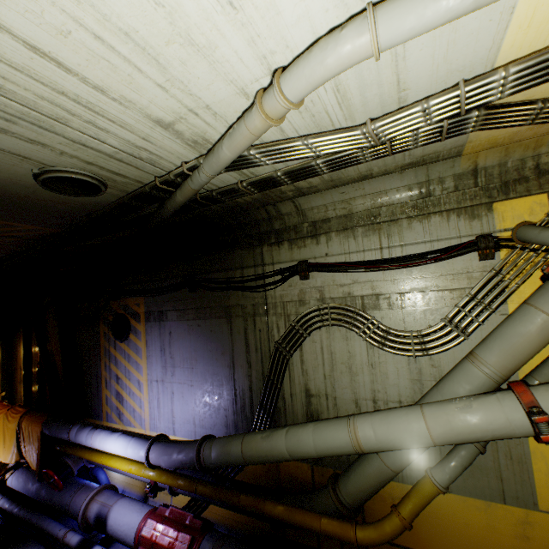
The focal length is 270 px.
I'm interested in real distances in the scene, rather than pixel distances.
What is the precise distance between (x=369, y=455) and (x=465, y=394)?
1.77 metres

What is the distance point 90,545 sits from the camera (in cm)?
591

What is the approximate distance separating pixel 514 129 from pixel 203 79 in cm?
387

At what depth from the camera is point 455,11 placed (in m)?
1.63

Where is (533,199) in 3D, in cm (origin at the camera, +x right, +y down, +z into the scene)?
(381, -111, 404)

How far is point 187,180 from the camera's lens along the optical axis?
3795 millimetres

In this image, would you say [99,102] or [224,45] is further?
[99,102]

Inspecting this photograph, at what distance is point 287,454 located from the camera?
434 centimetres

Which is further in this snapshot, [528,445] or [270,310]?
[270,310]

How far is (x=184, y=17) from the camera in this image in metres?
1.80

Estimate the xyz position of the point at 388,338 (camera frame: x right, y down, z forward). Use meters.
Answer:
(1.98, 1.11, 4.79)

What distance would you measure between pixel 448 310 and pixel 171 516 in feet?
22.8

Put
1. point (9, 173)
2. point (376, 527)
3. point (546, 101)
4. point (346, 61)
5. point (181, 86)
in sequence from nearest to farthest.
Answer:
point (346, 61) → point (181, 86) → point (546, 101) → point (9, 173) → point (376, 527)

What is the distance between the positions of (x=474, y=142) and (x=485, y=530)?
18.7 ft

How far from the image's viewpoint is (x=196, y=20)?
1.83 m

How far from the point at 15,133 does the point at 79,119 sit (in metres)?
0.75

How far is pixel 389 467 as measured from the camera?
411 centimetres

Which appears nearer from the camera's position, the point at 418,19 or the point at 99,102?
the point at 418,19

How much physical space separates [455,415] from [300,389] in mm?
2824

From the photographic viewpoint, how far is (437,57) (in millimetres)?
2285

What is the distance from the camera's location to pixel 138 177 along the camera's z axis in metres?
3.94

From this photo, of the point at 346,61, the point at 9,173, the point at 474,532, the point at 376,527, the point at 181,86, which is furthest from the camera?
the point at 474,532

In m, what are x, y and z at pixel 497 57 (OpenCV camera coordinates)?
(1.90, -1.85, 2.34)
